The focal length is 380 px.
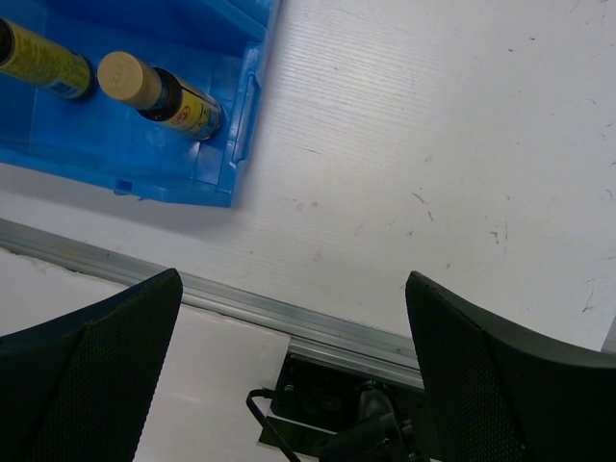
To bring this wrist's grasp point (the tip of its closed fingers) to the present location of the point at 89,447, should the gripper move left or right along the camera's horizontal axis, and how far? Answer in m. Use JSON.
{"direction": "left", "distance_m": 0.046}

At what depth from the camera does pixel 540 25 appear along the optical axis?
0.346 metres

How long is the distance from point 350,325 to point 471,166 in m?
0.199

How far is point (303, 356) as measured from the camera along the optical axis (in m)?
0.398

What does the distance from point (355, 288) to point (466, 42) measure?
257 millimetres

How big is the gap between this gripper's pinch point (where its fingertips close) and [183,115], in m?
0.186

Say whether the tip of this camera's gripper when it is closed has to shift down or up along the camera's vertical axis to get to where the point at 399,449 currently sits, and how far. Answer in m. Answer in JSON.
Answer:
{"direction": "down", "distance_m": 0.135}

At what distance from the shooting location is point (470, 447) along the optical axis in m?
0.090

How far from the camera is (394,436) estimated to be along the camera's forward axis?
0.275m

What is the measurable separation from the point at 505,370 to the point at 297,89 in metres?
0.336

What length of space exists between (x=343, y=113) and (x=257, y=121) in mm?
83

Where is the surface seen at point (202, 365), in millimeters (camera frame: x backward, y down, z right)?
(-397, 136, -112)

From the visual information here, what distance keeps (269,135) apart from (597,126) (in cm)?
31.3

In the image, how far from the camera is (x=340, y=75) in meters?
0.358

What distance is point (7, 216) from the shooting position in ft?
1.277

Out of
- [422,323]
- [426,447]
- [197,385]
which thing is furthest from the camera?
[197,385]

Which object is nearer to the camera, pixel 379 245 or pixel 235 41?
pixel 235 41

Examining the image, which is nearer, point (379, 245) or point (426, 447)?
point (426, 447)

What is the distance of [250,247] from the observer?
38.4 centimetres

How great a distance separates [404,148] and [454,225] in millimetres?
91

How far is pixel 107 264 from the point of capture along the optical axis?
0.392 metres

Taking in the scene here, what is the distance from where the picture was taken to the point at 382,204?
0.373m

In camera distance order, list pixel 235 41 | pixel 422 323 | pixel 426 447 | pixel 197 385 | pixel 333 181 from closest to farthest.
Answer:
pixel 422 323 → pixel 426 447 → pixel 235 41 → pixel 333 181 → pixel 197 385

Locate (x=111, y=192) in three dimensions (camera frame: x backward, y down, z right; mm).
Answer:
(-381, -45, -201)

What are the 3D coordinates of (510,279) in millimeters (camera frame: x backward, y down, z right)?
(-378, 43, 204)

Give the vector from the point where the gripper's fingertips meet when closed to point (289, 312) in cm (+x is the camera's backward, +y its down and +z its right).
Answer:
(-24.3, 6.2, -1.4)
